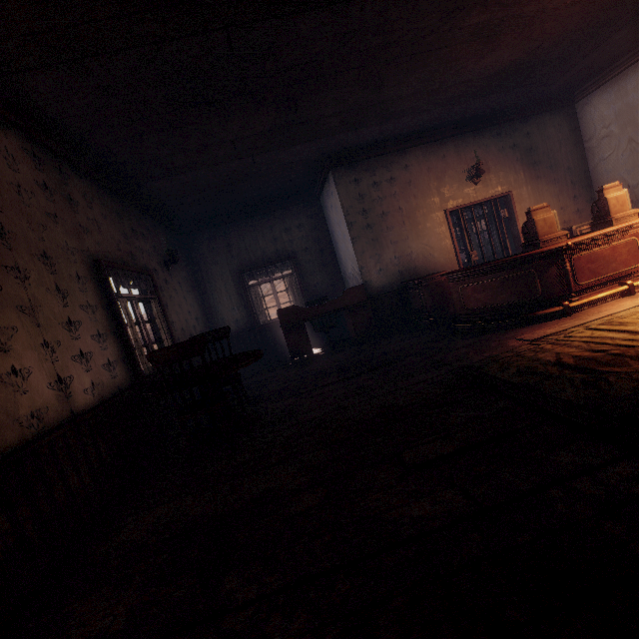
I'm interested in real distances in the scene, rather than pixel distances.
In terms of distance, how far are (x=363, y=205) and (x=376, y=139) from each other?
1.29 meters

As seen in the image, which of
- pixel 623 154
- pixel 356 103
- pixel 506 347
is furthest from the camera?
pixel 623 154

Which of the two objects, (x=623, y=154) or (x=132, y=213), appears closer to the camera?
(x=132, y=213)

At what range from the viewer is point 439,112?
618 cm

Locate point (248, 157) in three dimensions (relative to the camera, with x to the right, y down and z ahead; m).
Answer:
(-1.27, -2.88, 5.67)

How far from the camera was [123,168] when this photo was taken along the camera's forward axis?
4848 mm

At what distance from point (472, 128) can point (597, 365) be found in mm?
6451

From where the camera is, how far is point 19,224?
2867 mm

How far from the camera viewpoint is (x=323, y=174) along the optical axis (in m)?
7.08

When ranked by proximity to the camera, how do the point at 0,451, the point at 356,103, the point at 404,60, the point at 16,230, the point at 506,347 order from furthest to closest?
the point at 356,103, the point at 404,60, the point at 506,347, the point at 16,230, the point at 0,451

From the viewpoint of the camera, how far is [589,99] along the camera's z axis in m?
7.08

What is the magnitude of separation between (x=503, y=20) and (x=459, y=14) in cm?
82

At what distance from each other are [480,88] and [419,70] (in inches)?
73.7

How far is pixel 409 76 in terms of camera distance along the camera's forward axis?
4.71 meters

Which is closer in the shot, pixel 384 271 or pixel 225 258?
pixel 384 271

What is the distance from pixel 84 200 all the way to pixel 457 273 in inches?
209

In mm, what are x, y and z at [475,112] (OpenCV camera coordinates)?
(3269, -4334, 6684)

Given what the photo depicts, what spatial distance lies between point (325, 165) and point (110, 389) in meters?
5.79

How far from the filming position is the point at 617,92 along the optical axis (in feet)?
21.5

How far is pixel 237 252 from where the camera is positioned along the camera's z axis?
8.62 m

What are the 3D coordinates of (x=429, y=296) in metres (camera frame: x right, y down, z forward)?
(2.20, -0.47, 6.38)

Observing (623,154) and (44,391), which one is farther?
(623,154)

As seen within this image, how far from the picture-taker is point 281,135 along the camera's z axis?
527 cm
